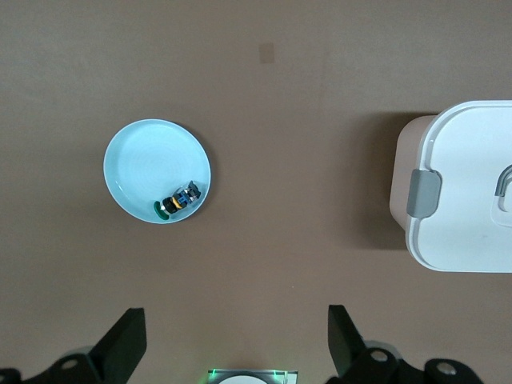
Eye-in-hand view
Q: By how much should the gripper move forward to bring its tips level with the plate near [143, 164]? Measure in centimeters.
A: 39.3 cm.
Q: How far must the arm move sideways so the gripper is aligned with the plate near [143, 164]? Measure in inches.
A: Left by 7.6 in.
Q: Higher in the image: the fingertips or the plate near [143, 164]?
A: The plate near [143, 164].
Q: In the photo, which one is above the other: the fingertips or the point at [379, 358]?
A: The fingertips.
